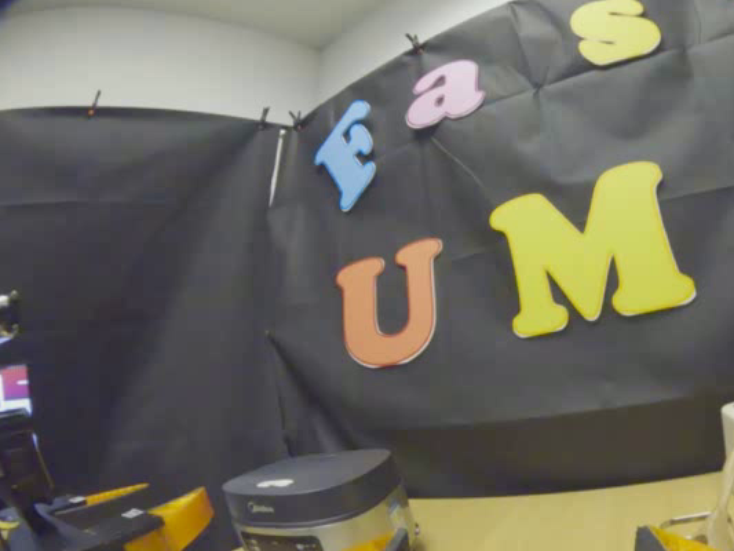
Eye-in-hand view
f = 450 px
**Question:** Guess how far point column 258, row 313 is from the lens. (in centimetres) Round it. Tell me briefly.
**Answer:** 135 cm or so.

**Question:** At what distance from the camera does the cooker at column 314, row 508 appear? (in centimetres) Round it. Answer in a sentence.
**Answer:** The cooker at column 314, row 508 sits about 46 cm away.

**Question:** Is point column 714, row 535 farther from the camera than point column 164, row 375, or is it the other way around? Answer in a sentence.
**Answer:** That would be point column 164, row 375.

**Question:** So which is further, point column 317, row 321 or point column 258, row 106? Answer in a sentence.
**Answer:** I think point column 258, row 106.

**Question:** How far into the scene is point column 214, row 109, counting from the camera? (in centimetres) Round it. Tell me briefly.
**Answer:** Somewhere near 151 cm.

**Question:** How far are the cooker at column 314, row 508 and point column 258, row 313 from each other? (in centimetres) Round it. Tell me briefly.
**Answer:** Straight line: 94 cm.

